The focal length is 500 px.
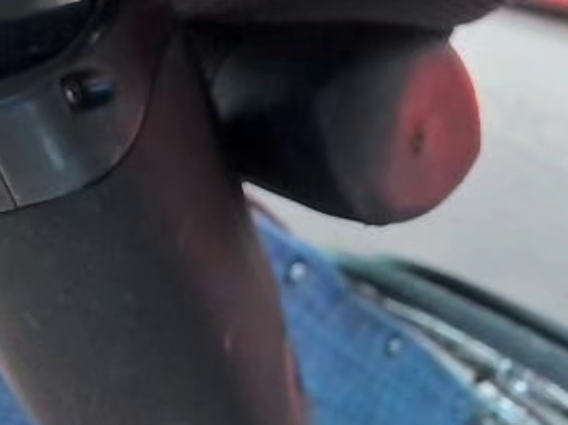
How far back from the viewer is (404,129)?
2.86 inches

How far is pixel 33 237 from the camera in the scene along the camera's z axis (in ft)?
0.191

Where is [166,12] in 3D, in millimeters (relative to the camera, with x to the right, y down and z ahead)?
(-15, -25, 59)

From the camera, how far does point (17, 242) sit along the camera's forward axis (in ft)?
0.192

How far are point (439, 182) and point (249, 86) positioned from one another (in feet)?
0.108

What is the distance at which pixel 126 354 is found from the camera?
67 millimetres

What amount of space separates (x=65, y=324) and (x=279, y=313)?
3.2cm

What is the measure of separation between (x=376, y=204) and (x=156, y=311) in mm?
34

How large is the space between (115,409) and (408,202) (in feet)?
0.169

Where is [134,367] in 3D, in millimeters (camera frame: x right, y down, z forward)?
(-20, 21, 68)

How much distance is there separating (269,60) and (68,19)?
2.9cm

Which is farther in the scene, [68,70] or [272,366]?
[272,366]

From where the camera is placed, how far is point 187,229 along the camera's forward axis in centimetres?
6.3

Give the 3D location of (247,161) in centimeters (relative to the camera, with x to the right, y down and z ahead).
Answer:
(-0.6, -0.8, 7.7)

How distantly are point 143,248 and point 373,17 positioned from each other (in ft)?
0.141

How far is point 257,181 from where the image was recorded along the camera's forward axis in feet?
0.259

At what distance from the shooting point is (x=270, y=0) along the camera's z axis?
0.205 ft

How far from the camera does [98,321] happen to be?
0.064 meters

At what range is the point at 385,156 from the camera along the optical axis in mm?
72

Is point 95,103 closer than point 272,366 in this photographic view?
Yes
